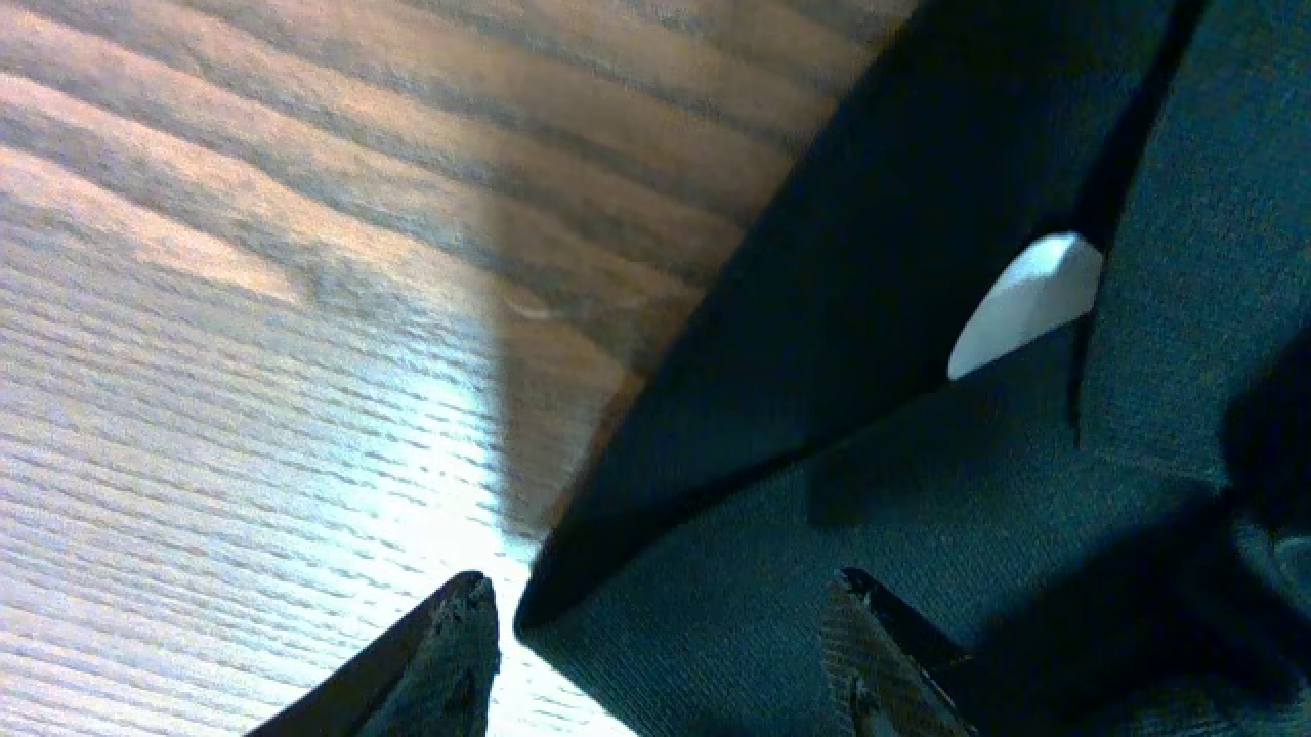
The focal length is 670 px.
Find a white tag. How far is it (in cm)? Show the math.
Pixel: (1039, 297)
Endpoints: (966, 326), (1101, 256)
Size in pixels = √((1101 - 966)² + (326 - 256)²) = 152 px
Physical size ≈ 2.3 cm
Distance = focal length × physical size / size in pixels = 670 × 2.3 / 152 = 10.1 cm
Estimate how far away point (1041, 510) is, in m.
0.112
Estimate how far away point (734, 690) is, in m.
0.115
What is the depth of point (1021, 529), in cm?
11.3
